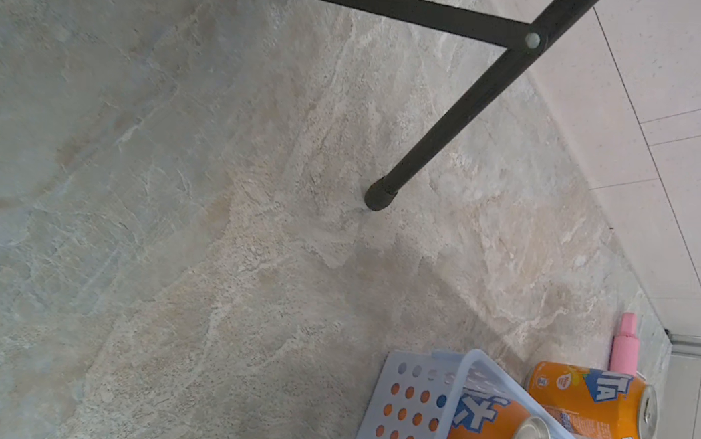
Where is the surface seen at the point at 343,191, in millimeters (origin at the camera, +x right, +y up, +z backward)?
(-5, 16, -320)

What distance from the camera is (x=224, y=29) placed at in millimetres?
274

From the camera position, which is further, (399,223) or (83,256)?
(399,223)

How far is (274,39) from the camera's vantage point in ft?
0.97

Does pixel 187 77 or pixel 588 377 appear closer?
pixel 187 77

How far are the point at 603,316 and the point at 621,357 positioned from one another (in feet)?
0.21

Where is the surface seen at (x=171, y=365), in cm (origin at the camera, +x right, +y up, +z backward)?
(-9.6, -7.4, -23.8)

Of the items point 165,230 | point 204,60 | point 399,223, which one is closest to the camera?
point 165,230

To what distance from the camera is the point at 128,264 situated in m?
0.23

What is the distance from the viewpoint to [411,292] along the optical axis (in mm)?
359

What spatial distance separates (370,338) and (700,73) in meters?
0.41

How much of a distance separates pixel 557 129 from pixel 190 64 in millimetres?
429

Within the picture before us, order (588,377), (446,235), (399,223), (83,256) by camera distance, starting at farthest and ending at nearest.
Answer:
(588,377) > (446,235) > (399,223) > (83,256)

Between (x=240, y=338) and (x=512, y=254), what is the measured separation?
0.31 m

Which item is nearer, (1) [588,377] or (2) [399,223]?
(2) [399,223]

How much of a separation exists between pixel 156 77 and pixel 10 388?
154mm

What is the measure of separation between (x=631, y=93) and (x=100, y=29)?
19.62 inches

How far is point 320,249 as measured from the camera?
12.01 inches

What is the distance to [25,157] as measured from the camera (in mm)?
208

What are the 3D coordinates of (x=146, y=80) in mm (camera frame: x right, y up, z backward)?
(-104, 65, -245)

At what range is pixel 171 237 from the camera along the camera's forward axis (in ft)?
0.80

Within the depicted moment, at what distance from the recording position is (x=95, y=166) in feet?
0.74

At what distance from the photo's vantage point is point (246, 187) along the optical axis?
0.900 ft
